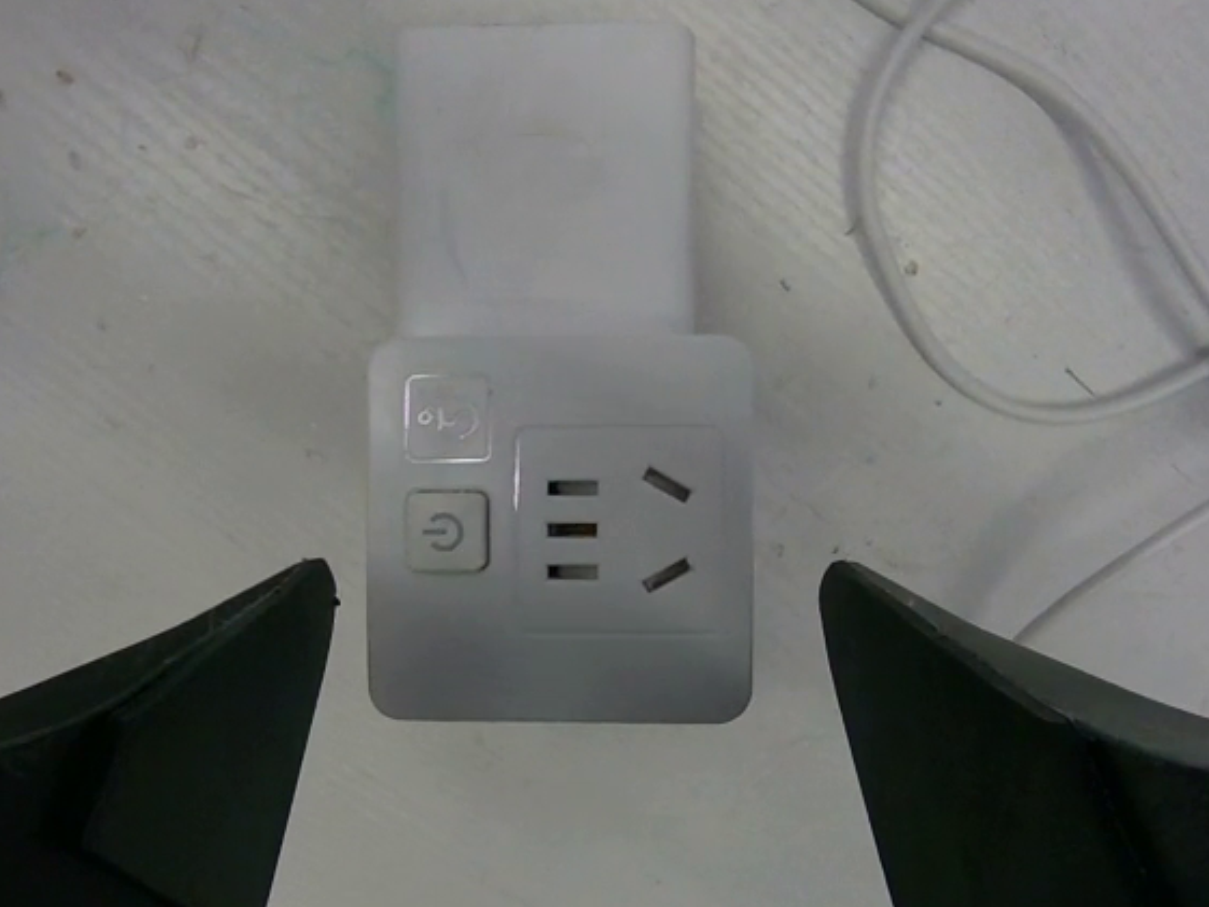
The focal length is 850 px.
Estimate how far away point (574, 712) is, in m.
0.129
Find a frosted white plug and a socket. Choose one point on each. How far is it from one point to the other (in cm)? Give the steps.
Frosted white plug: at (552, 166), depth ~ 14.3 cm
Socket: at (567, 677), depth ~ 12.8 cm
Gap across the image ~ 8.3 cm
Depth gap = 14.3 - 12.8 = 1.5 cm
Total distance = sqrt(gap across the image**2 + depth gap**2) = sqrt(8.3**2 + 1.5**2) = 8.4 cm
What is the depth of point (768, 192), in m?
0.178
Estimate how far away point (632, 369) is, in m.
0.126
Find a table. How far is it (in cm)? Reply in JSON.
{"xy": [139, 231], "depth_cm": 18.6}
